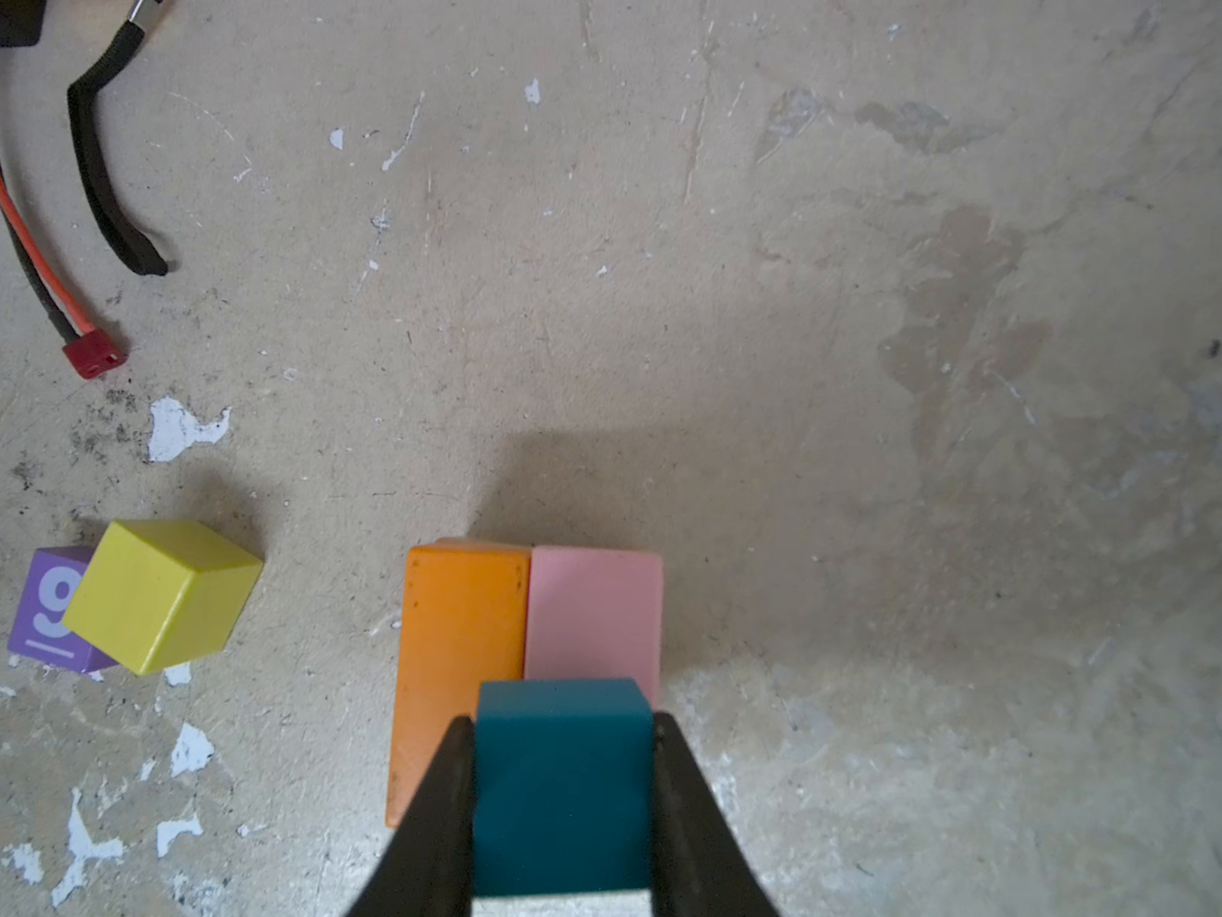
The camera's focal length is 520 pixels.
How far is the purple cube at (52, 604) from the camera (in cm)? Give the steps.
Physical size ≈ 3.5 cm
Endpoints: (41, 549), (65, 668)
Size in the image = √((65 − 41)² + (668 − 549)²) = 121 px
Depth = focal length × physical size / size in the image = 520 × 3.5 / 121 = 15.0 cm
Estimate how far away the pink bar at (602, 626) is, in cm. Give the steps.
Physical size ≈ 2.9 cm
Endpoints: (527, 622), (660, 630)
Size in the image = √((660 − 527)² + (630 − 622)²) = 133 px
Depth = focal length × physical size / size in the image = 520 × 2.9 / 133 = 11.3 cm
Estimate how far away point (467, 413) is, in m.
0.168
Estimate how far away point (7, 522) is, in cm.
18.0
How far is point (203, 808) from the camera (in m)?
0.161
